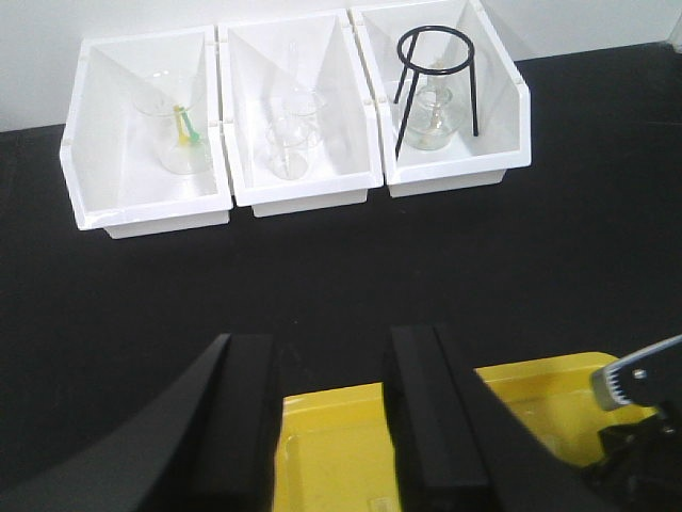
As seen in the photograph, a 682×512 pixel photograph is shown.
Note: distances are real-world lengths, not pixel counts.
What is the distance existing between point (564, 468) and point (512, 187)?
0.584 meters

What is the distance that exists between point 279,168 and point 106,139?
20.1cm

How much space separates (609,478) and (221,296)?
373mm

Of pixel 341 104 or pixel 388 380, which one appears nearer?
pixel 388 380

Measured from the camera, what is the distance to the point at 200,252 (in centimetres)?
58.3

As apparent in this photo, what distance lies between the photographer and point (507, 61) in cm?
57.3

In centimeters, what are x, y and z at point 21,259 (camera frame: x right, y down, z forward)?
(-34.3, 2.7, 58.7)

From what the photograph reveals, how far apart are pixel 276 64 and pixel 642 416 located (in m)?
0.548

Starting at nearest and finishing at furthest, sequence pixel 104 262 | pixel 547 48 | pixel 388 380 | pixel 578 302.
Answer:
pixel 388 380, pixel 578 302, pixel 104 262, pixel 547 48

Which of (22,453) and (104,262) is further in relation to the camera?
(104,262)

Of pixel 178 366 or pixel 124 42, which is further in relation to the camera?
pixel 124 42

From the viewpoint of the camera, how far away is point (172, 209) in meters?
0.538

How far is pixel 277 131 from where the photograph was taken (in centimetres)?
66.7

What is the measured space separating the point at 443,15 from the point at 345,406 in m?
0.484

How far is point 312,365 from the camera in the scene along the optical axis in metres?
0.501

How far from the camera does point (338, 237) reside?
587mm

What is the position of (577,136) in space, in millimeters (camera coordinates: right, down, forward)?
(307, -124, 663)

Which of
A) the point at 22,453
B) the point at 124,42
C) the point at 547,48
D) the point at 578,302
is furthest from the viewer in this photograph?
the point at 547,48

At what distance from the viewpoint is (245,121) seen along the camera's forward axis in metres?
0.654

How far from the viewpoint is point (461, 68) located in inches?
21.55

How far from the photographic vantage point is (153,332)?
0.530 meters

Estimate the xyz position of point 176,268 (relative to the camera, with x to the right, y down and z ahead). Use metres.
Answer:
(-0.168, 0.036, 0.572)

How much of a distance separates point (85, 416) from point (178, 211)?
0.209 m
